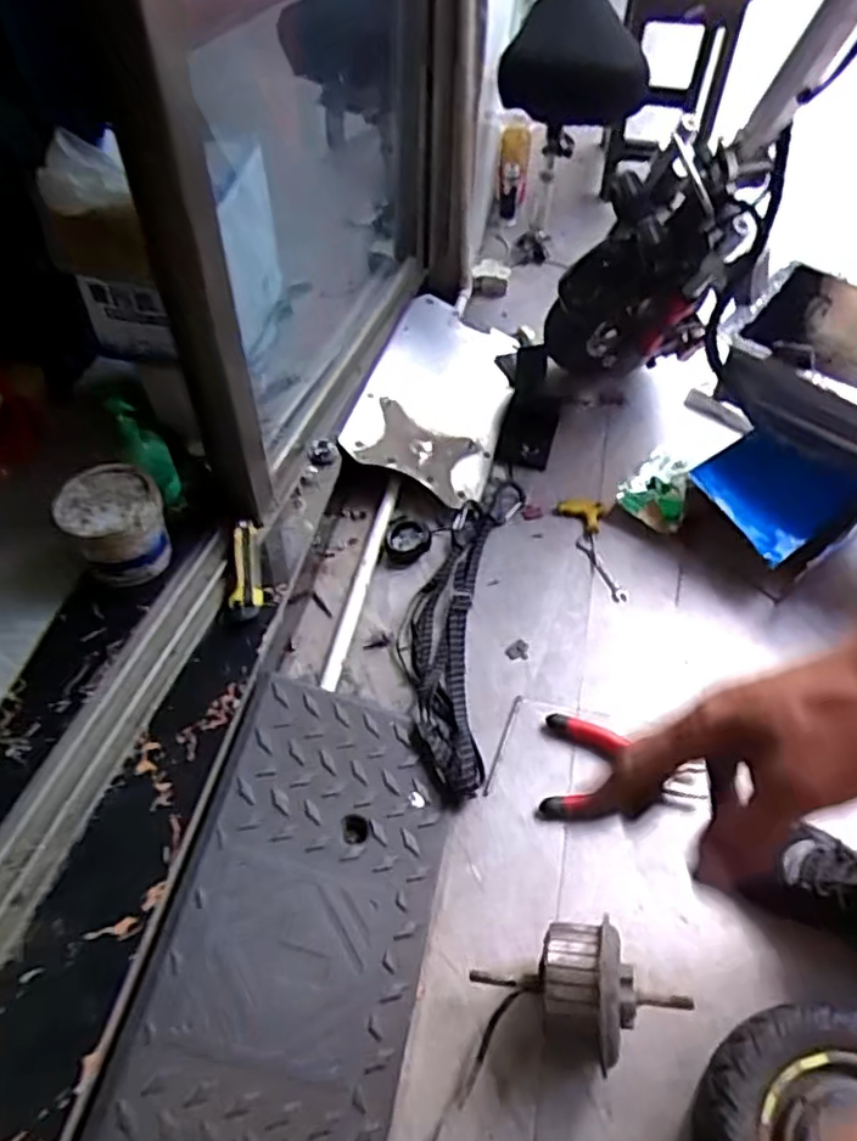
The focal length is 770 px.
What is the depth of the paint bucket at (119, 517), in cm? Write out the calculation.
Opposite edges: (114, 462), (115, 585)
Physical size ≈ 15.2 cm
Apparent size = √((115 - 114)² + (585 - 462)²) = 123 px
Distance = focal length · physical size / apparent size = 770 · 15.2 / 123 = 95.2 cm
